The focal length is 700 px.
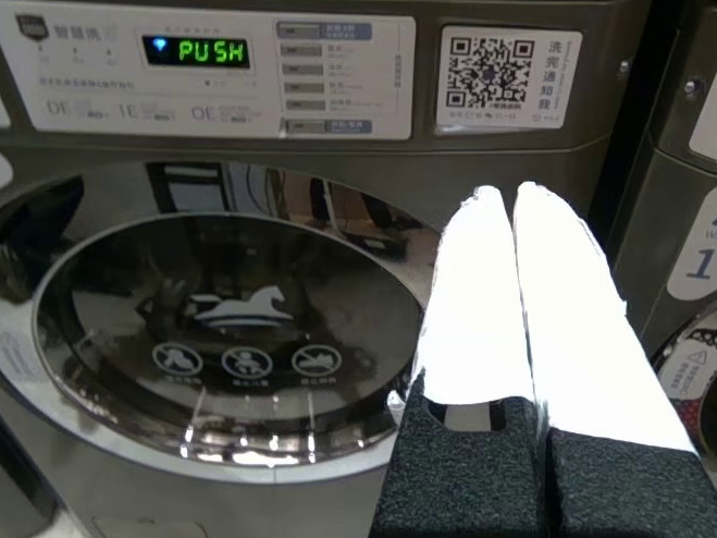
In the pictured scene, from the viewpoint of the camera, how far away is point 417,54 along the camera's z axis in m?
0.499

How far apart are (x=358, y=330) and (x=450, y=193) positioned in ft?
0.743

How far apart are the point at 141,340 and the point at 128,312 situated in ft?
0.156

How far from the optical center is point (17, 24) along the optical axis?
496 millimetres

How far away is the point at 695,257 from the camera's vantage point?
2.008 feet

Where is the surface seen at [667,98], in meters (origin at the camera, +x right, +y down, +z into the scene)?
(0.246, -0.136, 0.538)

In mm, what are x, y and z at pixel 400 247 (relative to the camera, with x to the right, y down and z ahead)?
(41, -20, 661)

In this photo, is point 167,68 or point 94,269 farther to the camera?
point 94,269

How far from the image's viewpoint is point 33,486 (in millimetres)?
1190

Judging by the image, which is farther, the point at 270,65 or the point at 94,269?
the point at 94,269

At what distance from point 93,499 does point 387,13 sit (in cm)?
87.2

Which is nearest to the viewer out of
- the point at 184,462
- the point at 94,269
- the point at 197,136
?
the point at 197,136

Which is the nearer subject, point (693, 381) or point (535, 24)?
point (535, 24)

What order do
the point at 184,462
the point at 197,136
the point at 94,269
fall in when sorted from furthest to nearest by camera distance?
the point at 184,462 → the point at 94,269 → the point at 197,136

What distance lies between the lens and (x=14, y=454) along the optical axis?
1.121 meters

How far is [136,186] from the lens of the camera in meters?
0.614

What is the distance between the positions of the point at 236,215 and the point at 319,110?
148 millimetres

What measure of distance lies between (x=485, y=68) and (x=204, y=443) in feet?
2.049

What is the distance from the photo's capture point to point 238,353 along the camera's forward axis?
0.799 meters

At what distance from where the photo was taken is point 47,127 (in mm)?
562

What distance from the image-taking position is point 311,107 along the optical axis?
53.2 centimetres

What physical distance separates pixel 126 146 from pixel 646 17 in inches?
16.68

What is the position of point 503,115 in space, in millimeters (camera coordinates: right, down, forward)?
(113, -118, 540)
